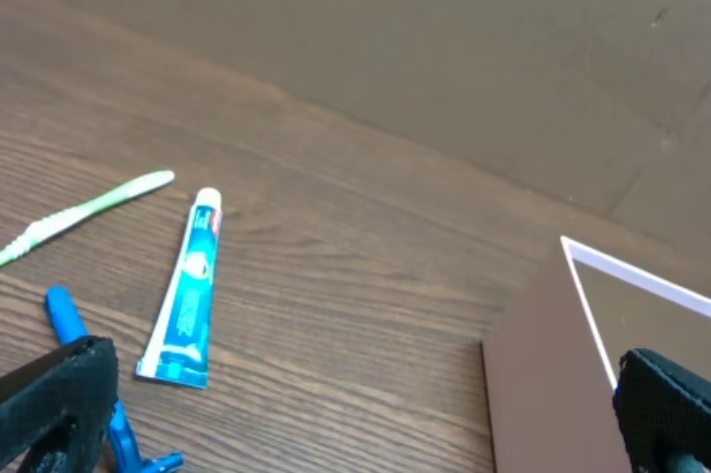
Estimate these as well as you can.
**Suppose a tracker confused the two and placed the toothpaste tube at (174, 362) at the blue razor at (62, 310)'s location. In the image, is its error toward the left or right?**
left

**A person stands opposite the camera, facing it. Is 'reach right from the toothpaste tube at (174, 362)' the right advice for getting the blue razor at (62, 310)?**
yes

